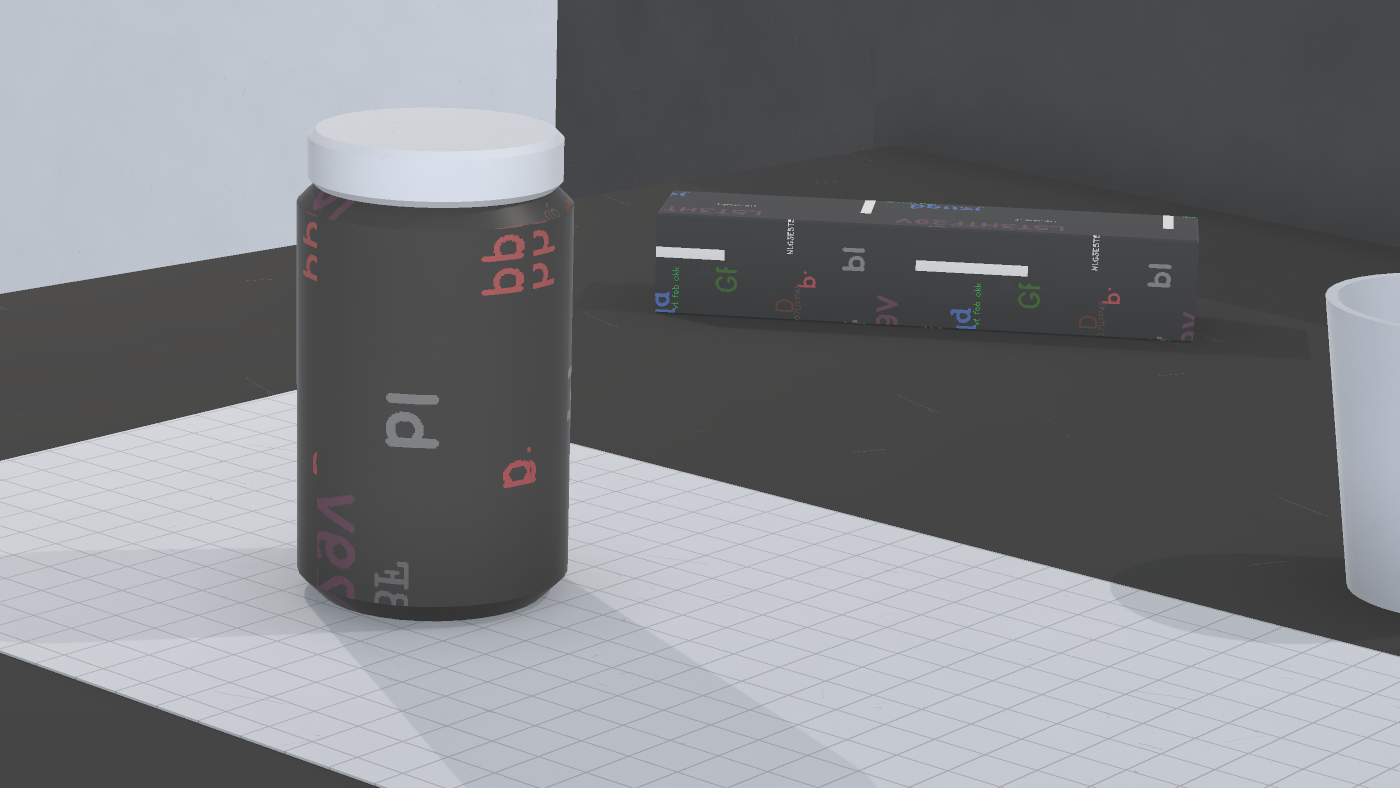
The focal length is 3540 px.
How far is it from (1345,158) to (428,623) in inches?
25.36

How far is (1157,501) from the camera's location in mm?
1089

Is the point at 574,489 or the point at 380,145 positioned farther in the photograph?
the point at 574,489

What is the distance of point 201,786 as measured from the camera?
32.81 inches

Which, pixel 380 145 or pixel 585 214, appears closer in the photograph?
pixel 380 145

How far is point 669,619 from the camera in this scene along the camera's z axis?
0.962 metres

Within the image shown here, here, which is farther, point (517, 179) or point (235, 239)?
point (235, 239)

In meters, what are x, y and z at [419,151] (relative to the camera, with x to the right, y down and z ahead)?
(-0.073, -0.063, 0.921)

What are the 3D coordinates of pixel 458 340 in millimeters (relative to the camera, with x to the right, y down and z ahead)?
(-63, -14, 930)

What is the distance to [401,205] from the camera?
92.5cm

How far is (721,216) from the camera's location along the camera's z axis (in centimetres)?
130.1

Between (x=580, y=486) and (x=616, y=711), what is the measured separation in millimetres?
203

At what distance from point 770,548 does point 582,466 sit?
0.100 m

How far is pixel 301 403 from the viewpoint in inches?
37.73

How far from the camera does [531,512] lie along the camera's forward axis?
95.4 centimetres

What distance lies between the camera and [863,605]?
0.978 m

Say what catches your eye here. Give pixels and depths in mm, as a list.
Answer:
- jar (434, 362): 931 mm

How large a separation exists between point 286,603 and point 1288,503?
320 millimetres
